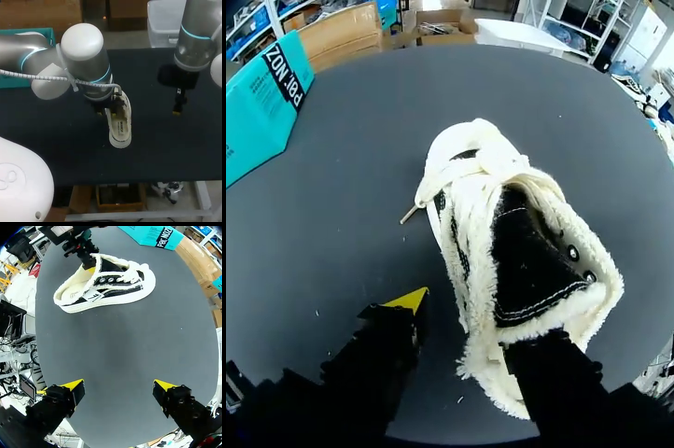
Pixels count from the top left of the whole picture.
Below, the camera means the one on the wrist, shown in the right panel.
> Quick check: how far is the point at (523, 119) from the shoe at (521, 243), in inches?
Around 8.3 inches
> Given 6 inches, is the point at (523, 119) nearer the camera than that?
No
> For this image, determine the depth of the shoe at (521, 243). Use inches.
Around 3.3 inches
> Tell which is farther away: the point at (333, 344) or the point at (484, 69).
The point at (484, 69)
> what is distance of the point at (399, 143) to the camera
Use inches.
Around 8.0 inches
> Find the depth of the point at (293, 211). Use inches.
Around 7.0 inches
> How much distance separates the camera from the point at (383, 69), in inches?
Around 10.1 inches
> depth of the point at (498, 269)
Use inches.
Around 3.0 inches
